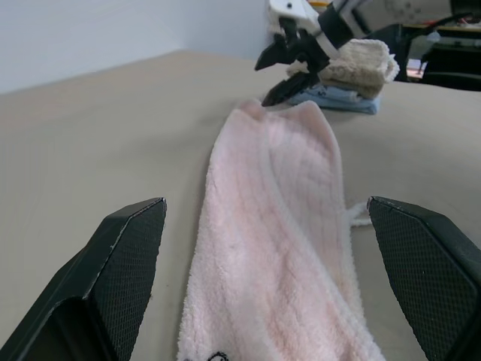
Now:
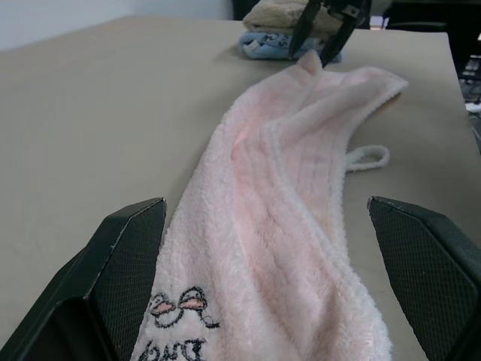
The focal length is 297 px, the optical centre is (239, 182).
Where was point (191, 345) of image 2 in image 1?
out of view
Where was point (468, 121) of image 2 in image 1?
out of view
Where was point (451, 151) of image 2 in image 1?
[475, 220]
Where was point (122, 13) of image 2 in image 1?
[173, 46]
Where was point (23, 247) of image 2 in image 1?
hidden
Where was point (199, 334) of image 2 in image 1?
out of view
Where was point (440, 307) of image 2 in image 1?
on the gripper
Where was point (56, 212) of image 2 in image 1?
hidden
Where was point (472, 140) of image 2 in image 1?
out of view
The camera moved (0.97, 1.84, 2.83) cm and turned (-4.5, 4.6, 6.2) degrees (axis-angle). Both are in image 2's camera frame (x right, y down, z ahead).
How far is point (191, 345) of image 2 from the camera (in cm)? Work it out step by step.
Match in image 1: out of view, so can't triangulate
Depth by eye ≈ 13.1 cm
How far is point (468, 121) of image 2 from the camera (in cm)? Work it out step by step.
Match in image 1: out of view, so can't triangulate
Depth by eye ≈ 30.0 cm
